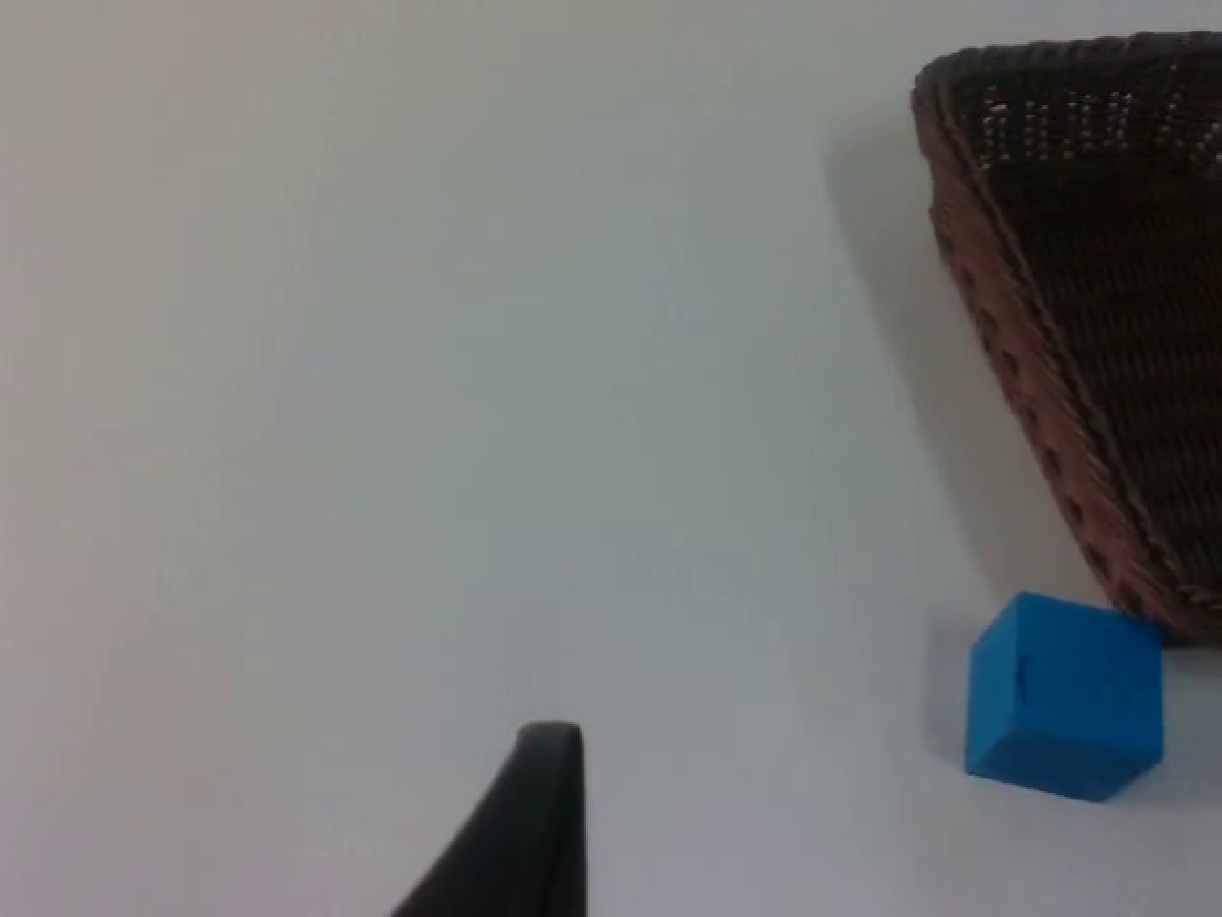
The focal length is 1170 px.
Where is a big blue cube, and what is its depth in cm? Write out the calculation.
Position in the image: (1064, 694)
Endpoints: (968, 679), (1161, 717)
Apparent size = sqrt((1161 - 968)^2 + (717 - 679)^2) = 197 px
Actual size ≈ 6.8 cm
Distance = focal length * actual size / apparent size = 1170 * 6.8 / 197 = 40.4 cm
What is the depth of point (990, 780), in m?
0.42
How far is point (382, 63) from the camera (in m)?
0.60
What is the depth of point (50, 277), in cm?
50.9
